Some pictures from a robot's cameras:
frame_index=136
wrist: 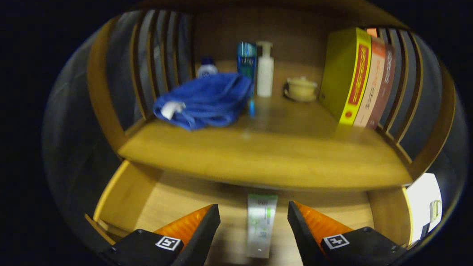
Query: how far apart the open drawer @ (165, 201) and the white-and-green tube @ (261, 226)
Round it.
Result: 8 in
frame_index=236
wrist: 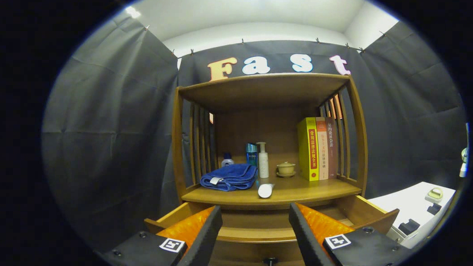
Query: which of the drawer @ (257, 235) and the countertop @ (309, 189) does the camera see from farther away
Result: The countertop
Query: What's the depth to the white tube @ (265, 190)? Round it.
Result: 15 in
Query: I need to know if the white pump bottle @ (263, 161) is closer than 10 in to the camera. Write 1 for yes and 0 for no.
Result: 0
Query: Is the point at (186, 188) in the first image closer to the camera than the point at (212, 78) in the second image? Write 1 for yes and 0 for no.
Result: 1
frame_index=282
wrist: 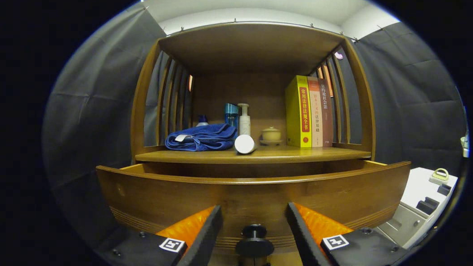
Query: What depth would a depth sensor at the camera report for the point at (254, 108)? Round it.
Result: 26 in
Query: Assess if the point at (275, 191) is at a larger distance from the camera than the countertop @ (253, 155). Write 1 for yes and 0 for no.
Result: 0
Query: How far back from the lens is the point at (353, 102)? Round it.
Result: 38 in
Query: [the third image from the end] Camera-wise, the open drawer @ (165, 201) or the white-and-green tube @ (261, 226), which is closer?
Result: The white-and-green tube
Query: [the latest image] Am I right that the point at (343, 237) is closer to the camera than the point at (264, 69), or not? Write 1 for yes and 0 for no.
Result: 1
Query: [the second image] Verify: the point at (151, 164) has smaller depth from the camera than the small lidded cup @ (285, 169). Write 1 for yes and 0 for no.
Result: 0
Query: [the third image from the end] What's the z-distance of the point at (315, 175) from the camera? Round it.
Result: 7 in
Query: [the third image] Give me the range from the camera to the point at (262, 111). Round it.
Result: 26 in
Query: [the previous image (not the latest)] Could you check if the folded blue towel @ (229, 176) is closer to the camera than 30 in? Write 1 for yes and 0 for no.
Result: 1
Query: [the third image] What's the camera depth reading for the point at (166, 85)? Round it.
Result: 19 in
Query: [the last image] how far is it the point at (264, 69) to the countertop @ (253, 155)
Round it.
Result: 21 in
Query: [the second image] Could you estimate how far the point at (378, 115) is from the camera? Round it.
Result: 35 in
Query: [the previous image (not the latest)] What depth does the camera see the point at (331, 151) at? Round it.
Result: 19 in
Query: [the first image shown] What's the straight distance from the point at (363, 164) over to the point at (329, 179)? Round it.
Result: 3 in
